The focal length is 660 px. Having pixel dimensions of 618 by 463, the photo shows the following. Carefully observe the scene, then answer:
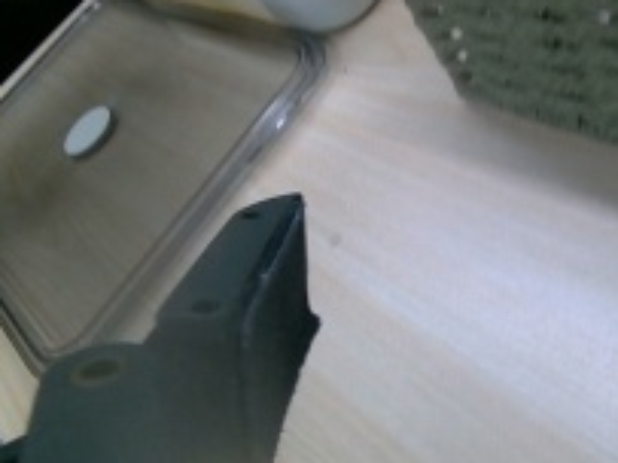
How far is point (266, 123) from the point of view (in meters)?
0.324

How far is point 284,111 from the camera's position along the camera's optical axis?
322 mm

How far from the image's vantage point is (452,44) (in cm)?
23.1

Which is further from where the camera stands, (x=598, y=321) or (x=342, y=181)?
(x=342, y=181)

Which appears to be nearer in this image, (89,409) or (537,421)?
(89,409)

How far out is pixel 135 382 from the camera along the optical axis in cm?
7.0

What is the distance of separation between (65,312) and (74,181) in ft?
0.316

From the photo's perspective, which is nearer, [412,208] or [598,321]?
[598,321]

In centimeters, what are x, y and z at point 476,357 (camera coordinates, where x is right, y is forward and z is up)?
(5.2, 20.2, -3.9)

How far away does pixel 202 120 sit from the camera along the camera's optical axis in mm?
362

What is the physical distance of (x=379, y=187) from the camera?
0.264m

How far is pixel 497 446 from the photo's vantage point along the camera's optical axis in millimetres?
184

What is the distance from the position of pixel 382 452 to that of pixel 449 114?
0.134m

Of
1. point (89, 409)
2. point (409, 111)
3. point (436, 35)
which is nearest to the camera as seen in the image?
point (89, 409)

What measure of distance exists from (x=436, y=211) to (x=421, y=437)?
82 mm

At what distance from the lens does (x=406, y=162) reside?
263 mm

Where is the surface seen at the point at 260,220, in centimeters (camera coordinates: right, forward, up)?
(-0.6, 9.7, 0.2)

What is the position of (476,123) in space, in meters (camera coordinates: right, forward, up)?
(0.066, 0.252, 0.043)

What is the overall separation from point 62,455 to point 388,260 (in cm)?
18.8

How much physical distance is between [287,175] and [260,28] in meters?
0.118

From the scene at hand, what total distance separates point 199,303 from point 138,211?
0.283 meters

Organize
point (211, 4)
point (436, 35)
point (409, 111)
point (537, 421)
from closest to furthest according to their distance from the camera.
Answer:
point (537, 421) < point (436, 35) < point (409, 111) < point (211, 4)

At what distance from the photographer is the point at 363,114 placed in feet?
0.963
